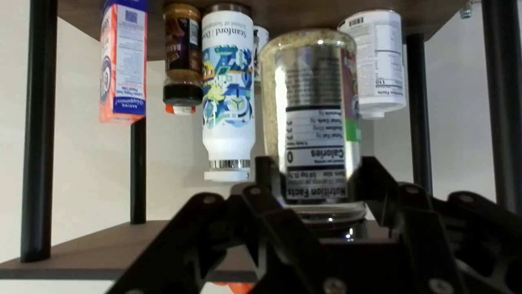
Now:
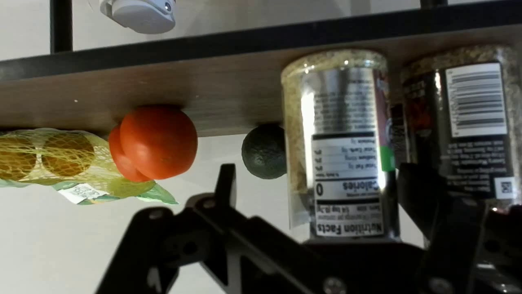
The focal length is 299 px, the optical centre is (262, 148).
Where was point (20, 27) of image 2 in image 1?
[82, 109]
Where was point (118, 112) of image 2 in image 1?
hidden
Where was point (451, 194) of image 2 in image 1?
on the gripper
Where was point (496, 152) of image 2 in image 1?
out of view
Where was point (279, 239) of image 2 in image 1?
on the gripper
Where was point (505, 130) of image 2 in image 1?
out of view
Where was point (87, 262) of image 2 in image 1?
out of view
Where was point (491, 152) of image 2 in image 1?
out of view
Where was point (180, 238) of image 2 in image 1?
on the gripper
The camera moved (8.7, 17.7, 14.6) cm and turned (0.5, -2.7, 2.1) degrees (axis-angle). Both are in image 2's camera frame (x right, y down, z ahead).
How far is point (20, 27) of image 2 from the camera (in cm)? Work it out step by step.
Match in image 1: (82, 109)
Lens distortion: small
With the camera's turn undone = (82, 109) rotated by (-0.5, 2.7, -2.1) degrees = (100, 119)
Shift in y = 119 - 27 = 92 px
Pixels from centre = 119 - 148 = -29 px
Depth = (focal length * move down - pixels from centre * move ahead) / shift = (299 * 17.7 - (-29) * 14.6) / 92 = (5292.3 - (-423.4)) / 92 = 5715.7 / 92 = 62.1 cm
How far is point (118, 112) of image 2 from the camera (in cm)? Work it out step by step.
Match in image 1: hidden, so can't triangulate
Depth: about 25.1 cm
